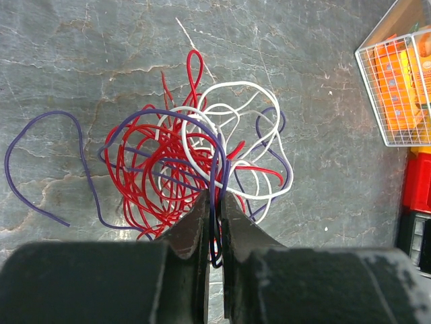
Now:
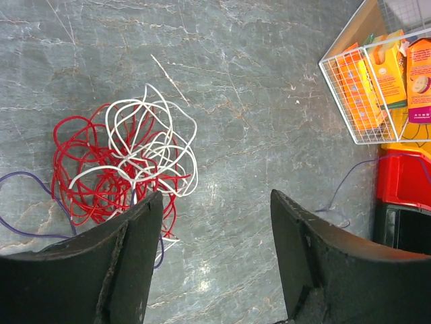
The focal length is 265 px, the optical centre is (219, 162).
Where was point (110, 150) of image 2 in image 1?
moved
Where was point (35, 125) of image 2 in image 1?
[32, 85]
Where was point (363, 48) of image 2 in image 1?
[411, 35]
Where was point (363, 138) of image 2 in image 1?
[396, 140]
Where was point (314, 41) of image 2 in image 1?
[351, 27]
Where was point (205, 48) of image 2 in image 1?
[237, 19]
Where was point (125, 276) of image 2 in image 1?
on the gripper
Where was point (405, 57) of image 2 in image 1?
out of view
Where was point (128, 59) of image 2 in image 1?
[150, 20]
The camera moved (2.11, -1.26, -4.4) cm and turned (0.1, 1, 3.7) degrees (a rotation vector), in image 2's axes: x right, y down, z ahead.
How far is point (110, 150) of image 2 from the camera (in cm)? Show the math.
Match in image 1: it moved, so can't triangulate
Depth by eye ~ 23.4 cm
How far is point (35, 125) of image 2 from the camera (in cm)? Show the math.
Match in image 1: (32, 85)
Lens distortion: small
With the camera's turn undone = (32, 85) rotated by (-0.1, -1, -3.7) degrees = (20, 97)
Disparity in y = 97 - 125 = -28 px
Pixels from centre = 97 - 162 = -65 px
Depth = (focal length * move down - pixels from centre * move ahead) / disparity = (265 * (-1.26) - (-65) * (-4.4)) / (-28) = (-333.9 - 286) / (-28) = -619.9 / (-28) = 22.1 cm
